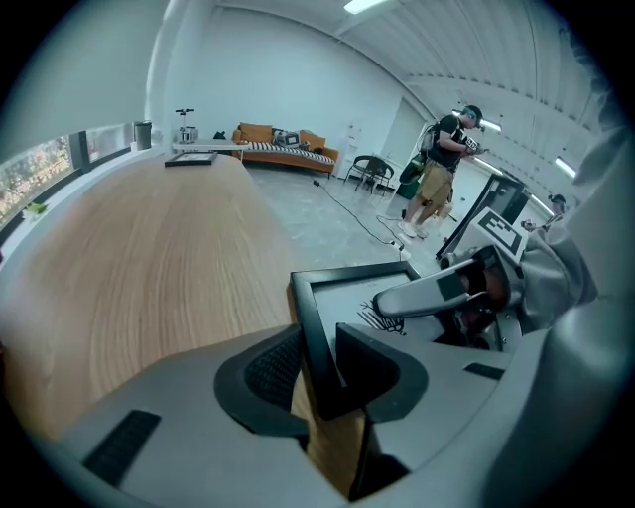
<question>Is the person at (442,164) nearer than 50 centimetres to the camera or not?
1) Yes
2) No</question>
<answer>2</answer>
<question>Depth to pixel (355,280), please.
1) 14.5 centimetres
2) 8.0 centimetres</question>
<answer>1</answer>
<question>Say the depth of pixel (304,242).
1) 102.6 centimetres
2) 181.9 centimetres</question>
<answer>1</answer>
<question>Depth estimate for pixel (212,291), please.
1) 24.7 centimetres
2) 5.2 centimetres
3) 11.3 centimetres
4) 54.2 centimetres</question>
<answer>3</answer>
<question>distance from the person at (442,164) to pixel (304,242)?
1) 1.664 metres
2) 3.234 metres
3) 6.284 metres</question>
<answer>1</answer>
